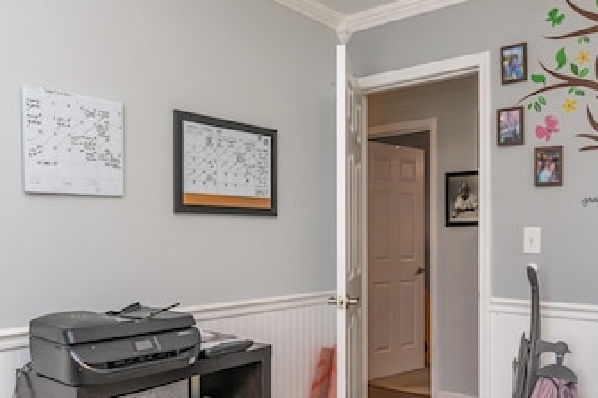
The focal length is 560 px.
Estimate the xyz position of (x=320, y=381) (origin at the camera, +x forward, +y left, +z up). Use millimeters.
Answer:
(3044, -124, -1017)

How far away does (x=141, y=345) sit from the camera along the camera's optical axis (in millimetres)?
1790

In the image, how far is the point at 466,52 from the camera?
2867 millimetres

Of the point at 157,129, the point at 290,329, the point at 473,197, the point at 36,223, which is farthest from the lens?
the point at 473,197

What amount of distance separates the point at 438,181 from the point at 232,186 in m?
2.06

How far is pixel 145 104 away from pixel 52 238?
2.18 feet

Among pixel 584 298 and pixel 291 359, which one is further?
pixel 291 359

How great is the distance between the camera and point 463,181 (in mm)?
4156

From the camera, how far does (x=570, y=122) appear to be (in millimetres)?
2470

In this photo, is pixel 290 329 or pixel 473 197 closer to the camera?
pixel 290 329

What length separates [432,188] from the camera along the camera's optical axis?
4266 millimetres

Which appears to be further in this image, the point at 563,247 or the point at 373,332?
the point at 373,332

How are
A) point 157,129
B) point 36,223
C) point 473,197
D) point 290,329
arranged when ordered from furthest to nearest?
point 473,197 → point 290,329 → point 157,129 → point 36,223

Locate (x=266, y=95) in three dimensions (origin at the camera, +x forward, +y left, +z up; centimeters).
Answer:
(294, 15, 52)

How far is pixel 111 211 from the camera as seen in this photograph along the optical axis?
2275mm

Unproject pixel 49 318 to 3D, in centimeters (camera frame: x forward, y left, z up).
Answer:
(185, 79, -39)

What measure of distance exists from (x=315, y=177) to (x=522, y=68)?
4.00 ft

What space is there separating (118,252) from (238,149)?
2.57ft

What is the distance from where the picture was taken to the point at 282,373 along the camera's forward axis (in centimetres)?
291

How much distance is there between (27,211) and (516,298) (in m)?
2.10

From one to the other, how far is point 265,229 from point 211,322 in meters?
0.55

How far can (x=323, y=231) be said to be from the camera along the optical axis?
322 centimetres

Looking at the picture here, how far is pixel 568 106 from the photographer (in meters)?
2.48
